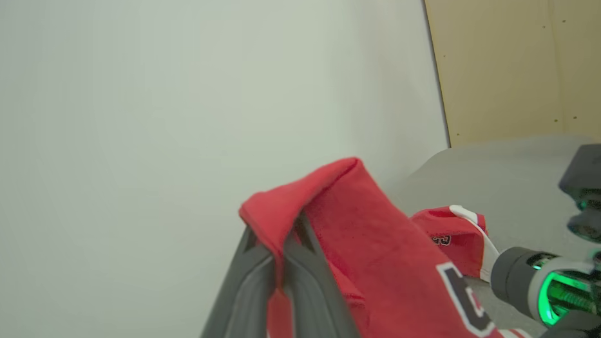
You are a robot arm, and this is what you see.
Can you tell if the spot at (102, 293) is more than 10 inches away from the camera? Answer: yes
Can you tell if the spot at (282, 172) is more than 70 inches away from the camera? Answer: no
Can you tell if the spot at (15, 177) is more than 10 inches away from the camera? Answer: yes
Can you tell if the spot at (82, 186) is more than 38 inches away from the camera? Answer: no
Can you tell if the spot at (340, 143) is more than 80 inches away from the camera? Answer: no
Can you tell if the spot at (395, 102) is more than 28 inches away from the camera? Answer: yes
